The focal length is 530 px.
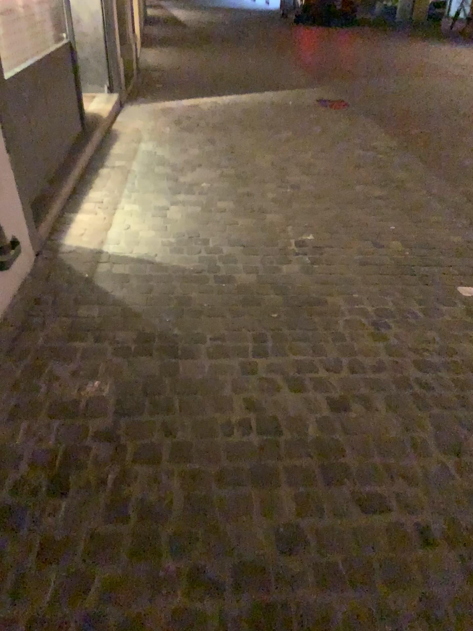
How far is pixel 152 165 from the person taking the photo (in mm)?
4141

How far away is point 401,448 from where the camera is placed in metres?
1.71

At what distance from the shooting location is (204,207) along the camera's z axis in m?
3.44

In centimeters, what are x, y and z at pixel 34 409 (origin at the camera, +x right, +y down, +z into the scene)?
(-68, 34, 178)

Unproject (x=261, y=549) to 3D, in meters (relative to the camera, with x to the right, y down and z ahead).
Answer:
(0.07, 0.63, 1.37)

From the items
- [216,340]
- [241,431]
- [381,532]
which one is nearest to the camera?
[381,532]

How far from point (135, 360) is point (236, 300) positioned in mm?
620

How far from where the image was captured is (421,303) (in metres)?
2.53

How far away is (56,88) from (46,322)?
2.29 m

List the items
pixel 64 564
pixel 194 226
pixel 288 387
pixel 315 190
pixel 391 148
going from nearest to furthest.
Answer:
pixel 64 564
pixel 288 387
pixel 194 226
pixel 315 190
pixel 391 148

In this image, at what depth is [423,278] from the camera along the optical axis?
2754 mm

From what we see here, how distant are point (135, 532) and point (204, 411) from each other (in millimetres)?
505

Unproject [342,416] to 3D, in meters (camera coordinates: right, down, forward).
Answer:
(0.37, 0.37, 1.82)

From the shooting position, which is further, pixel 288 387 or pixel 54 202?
pixel 54 202

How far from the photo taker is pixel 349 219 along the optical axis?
3.41 meters

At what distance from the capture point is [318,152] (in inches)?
184

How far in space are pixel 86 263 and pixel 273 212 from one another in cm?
131

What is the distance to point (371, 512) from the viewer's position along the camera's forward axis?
1495 millimetres

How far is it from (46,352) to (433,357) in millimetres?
1554

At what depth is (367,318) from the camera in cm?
238

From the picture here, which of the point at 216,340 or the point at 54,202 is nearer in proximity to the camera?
the point at 216,340

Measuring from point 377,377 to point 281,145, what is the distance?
10.9 feet

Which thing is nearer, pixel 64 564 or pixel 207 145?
pixel 64 564
